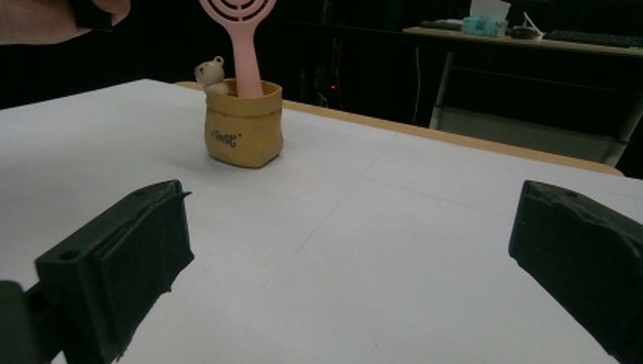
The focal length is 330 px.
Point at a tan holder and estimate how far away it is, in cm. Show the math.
Pixel: (244, 138)
Opposite edges: (205, 123), (279, 123)
Span in pixels = 279 - 205 = 74 px
Actual span ≈ 7.6 cm
Depth = focal length · actual span / span in pixels = 330 · 7.6 / 74 = 33.9 cm
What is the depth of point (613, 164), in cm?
131.2
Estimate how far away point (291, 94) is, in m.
1.767
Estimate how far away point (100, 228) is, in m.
0.062
